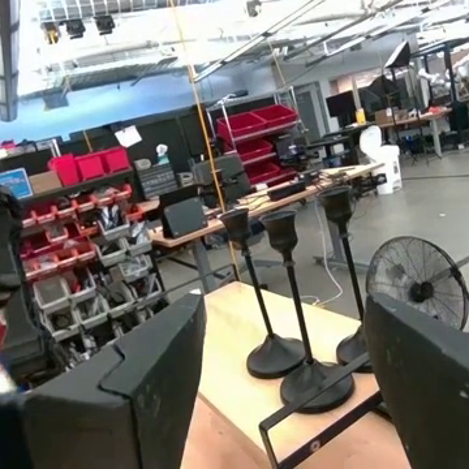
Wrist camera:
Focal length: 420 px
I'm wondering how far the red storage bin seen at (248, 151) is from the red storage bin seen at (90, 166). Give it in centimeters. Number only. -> 256
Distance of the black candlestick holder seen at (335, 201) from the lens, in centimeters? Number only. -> 38
